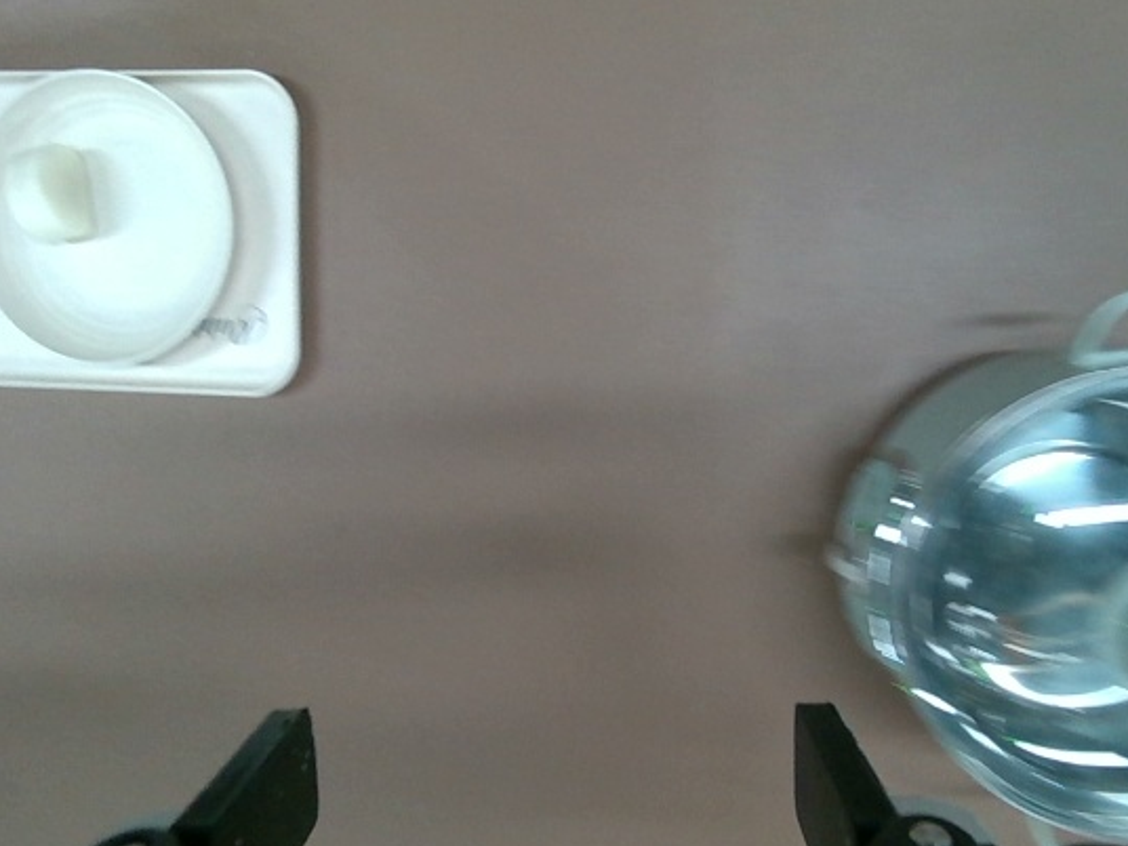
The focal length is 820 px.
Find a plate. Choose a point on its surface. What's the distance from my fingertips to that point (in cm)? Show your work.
Where the fingertips would meet: at (555, 720), depth ≈ 16.4 cm
Plate: at (114, 295), depth ≈ 57.7 cm
Ahead = object depth − fingertip depth = 57.7 − 16.4 = 41.3 cm
Right of the fingertips ≈ -34.3 cm
Down from the fingertips ≈ -15.2 cm
Total distance = √(ahead² + right² + down²) = √(41.3² + (-34.3)² + (-15.2)²) = 55.8 cm
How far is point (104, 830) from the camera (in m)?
0.637
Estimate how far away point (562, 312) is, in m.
0.543
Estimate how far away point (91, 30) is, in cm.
56.1
